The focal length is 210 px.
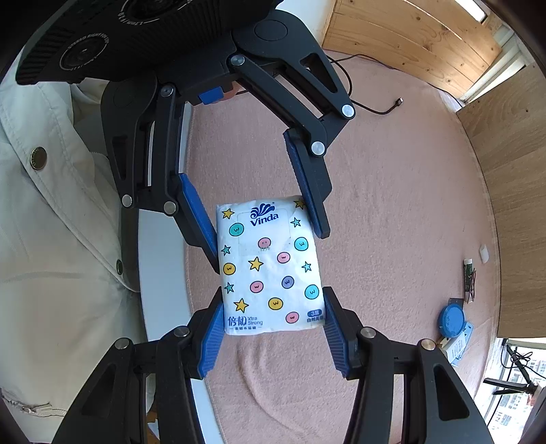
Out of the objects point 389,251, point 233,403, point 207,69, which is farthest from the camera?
point 389,251

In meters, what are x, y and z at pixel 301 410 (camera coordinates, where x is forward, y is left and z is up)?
(0.185, -0.033, -0.202)

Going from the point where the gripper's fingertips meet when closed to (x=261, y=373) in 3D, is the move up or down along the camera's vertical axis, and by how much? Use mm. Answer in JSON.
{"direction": "down", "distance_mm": 108}

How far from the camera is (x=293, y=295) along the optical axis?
0.099 meters

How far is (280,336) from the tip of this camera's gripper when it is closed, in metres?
0.096

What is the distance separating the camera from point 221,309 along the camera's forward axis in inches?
3.77

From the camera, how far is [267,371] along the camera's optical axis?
0.192 metres

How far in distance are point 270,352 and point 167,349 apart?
6.32 inches

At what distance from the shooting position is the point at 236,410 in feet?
0.588

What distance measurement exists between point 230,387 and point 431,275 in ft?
0.944

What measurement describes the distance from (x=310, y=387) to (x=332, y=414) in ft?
0.195

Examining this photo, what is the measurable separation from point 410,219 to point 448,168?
167mm

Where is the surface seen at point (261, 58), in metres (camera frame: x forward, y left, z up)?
(0.077, 0.006, 0.090)

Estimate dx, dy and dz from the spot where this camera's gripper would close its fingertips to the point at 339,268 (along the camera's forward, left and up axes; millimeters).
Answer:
(87, -69, 4)

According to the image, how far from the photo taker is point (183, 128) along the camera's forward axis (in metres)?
0.230

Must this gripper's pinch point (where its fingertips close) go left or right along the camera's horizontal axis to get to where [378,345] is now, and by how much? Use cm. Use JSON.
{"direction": "right", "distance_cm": 3.8}

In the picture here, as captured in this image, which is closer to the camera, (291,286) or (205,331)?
(205,331)

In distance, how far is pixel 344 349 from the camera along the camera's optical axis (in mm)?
68

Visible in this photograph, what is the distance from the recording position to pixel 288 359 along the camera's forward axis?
0.196 meters

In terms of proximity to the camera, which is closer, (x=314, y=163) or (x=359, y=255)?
(x=314, y=163)

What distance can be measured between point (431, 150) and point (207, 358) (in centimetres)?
40.3

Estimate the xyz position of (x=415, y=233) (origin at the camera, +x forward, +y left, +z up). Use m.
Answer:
(0.232, -0.186, 0.005)

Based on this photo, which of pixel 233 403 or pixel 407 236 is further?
pixel 407 236

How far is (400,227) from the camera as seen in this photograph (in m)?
0.231

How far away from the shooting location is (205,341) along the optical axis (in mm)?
71

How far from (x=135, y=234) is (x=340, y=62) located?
0.438m

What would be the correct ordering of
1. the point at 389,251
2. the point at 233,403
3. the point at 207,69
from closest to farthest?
the point at 207,69, the point at 233,403, the point at 389,251
